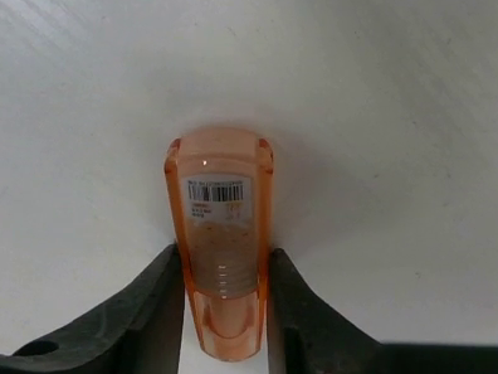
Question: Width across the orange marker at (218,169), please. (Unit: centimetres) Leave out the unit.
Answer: 2.5

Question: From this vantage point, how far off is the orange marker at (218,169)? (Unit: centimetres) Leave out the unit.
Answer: 11.5

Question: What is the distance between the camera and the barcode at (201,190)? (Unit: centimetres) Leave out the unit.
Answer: 11.8

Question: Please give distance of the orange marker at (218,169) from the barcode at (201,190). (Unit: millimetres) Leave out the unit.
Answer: 7

